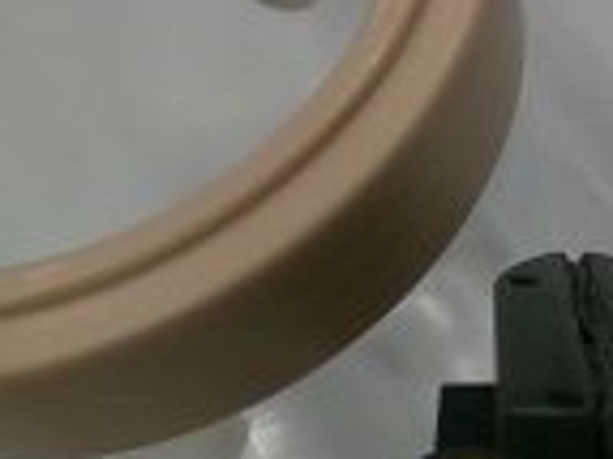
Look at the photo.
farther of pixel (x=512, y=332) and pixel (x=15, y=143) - Pixel (x=15, y=143)
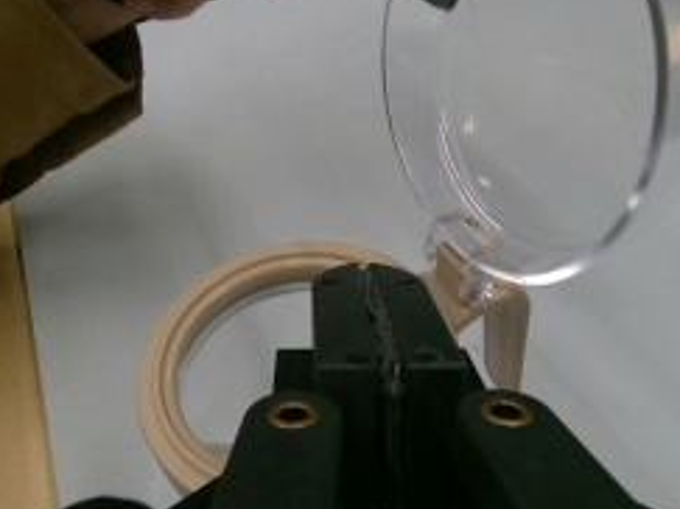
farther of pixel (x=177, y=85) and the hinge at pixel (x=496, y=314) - Pixel (x=177, y=85)
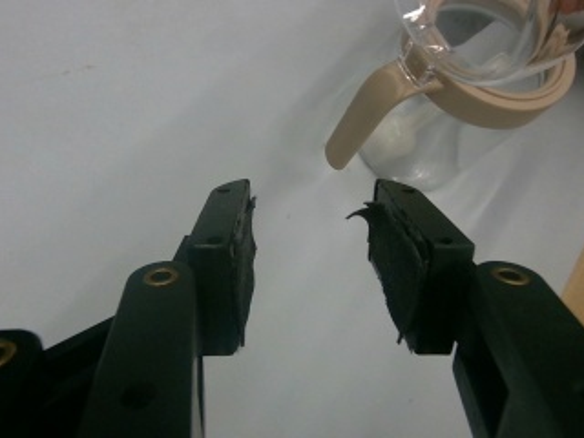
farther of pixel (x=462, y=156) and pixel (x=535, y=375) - Pixel (x=462, y=156)
